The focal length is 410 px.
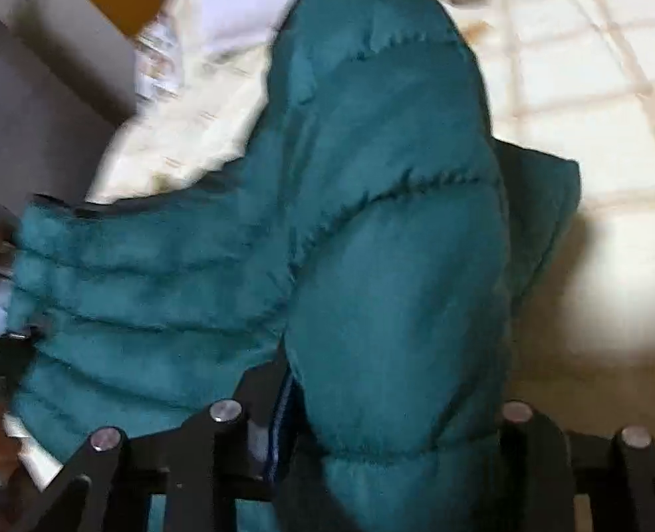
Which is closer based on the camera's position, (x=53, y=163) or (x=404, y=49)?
(x=404, y=49)

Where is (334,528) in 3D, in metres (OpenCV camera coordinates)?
(0.000, 0.055, 0.073)

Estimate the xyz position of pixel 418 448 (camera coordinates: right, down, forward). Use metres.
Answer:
(0.016, 0.034, 0.068)

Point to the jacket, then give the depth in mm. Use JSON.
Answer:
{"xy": [383, 201], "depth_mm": 83}

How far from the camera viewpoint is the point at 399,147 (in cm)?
8.5

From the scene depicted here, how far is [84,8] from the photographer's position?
1144 mm

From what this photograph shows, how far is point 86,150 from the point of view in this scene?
4.467ft

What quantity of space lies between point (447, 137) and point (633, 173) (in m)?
0.184

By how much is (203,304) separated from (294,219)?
14.6 cm

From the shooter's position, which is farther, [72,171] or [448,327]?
[72,171]

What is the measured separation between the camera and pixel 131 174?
2.387 feet

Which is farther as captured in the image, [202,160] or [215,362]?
[202,160]

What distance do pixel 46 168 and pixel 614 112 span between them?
1.637 m

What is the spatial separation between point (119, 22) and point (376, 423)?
1657mm

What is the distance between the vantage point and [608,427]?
0.142 metres

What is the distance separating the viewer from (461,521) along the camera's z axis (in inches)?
2.51

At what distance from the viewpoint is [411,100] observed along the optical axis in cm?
9.0

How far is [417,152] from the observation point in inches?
3.30
